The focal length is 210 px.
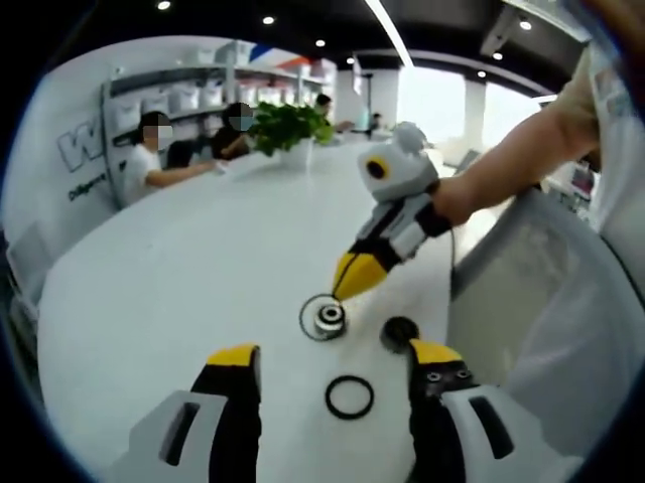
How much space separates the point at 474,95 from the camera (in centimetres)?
298.1

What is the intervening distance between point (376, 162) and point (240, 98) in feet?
8.910

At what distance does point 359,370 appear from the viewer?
0.191 metres

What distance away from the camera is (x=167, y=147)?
4.992ft

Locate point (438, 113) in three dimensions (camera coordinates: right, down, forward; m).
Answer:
(2.396, -2.952, 3.579)

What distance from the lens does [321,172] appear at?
2.551ft

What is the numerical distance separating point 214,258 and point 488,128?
5364mm

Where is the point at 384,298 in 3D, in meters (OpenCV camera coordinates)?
(0.073, 0.068, 0.273)

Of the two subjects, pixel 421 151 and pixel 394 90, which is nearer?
pixel 421 151

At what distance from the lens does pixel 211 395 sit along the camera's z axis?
0.183 feet

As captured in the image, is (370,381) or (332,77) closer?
(370,381)

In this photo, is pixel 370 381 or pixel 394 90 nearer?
pixel 370 381

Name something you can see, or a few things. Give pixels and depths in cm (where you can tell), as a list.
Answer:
- loose ring (350,397)
- wheel (330,318): 22.7 cm

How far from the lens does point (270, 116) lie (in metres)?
0.701

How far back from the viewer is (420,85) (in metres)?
3.413

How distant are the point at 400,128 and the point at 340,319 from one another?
0.218 m

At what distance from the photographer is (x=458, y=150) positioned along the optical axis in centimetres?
379.4

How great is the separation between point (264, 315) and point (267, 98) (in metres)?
3.166
